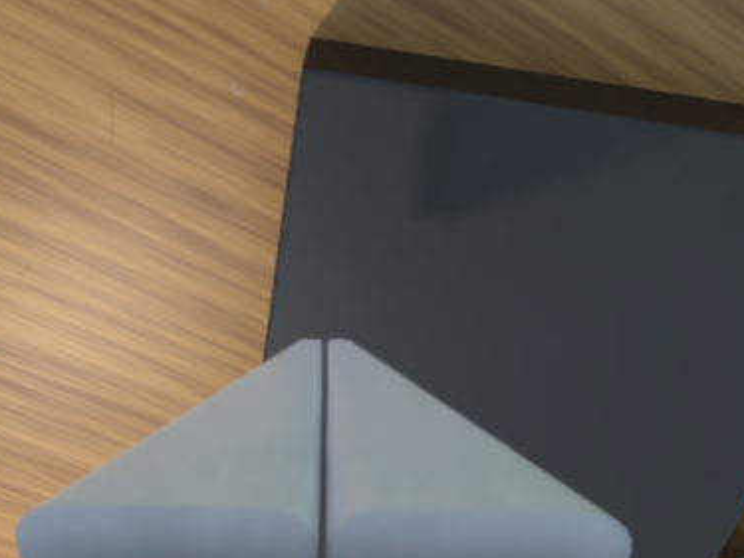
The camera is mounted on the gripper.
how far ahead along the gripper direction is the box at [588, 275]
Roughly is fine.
About 3 centimetres along the axis.

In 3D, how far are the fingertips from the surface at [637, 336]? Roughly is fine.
Estimated at 7 centimetres.

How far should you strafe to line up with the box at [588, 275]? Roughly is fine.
5 centimetres to the right, roughly.

